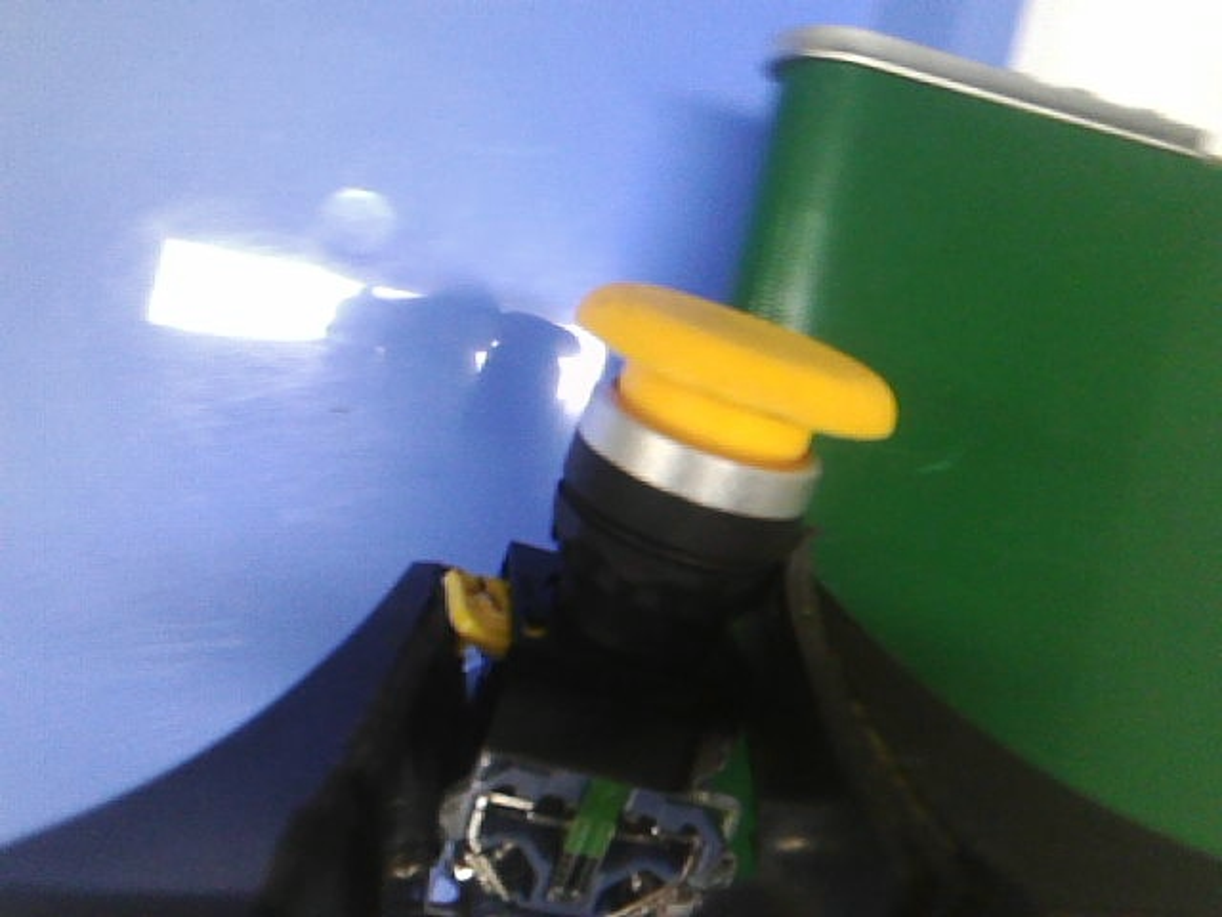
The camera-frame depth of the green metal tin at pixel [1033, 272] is 6.7 inches.
